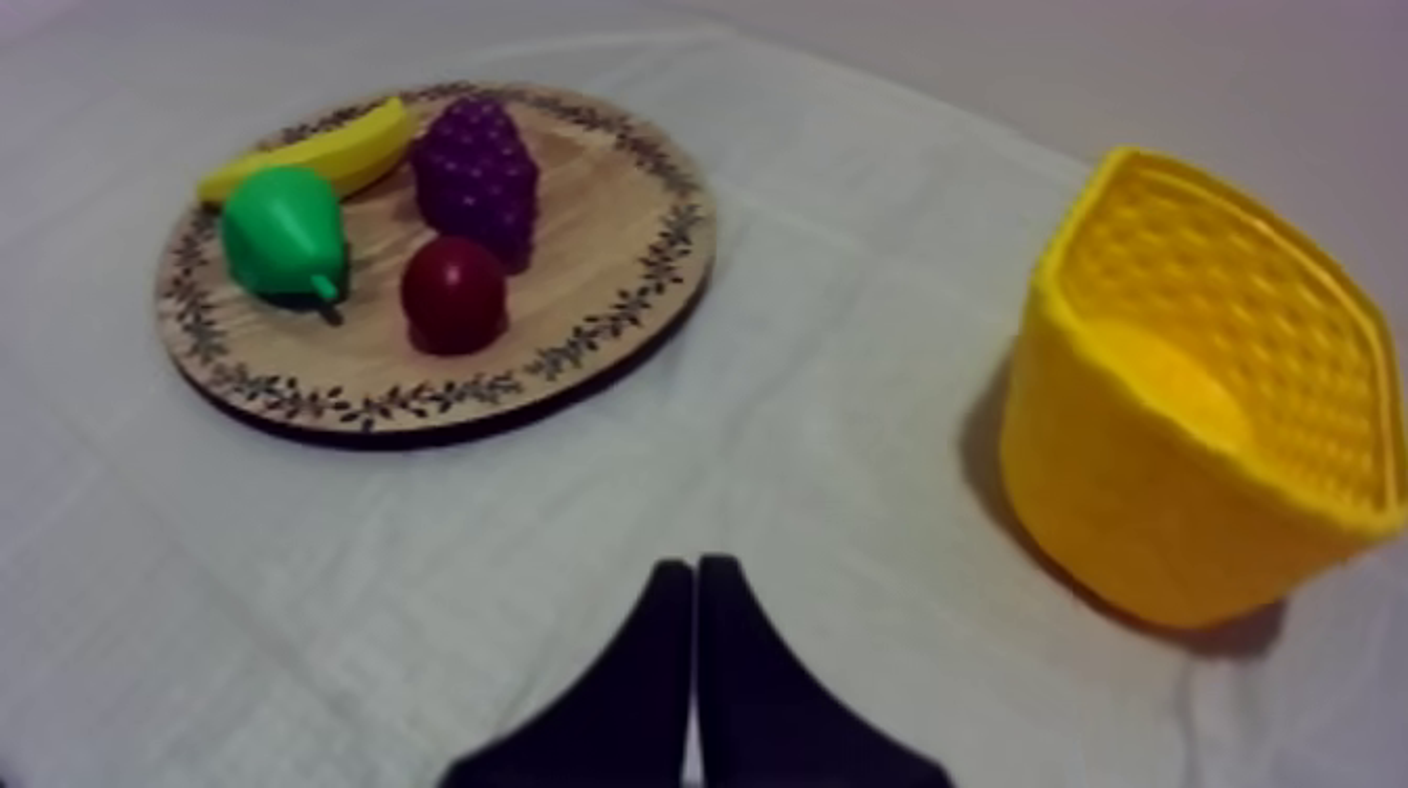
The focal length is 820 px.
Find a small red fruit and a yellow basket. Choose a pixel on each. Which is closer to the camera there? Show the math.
Small red fruit: pixel (451, 279), depth ≈ 32.1 cm
Yellow basket: pixel (1235, 405), depth ≈ 39.1 cm
Comparison: 32.1 < 39.1
Answer: small red fruit
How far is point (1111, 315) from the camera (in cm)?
41.2
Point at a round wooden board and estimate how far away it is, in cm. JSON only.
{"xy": [315, 376], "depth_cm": 31.7}
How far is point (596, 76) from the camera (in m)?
0.534
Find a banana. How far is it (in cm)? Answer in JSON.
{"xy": [348, 154], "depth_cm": 39.6}
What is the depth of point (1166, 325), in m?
0.407
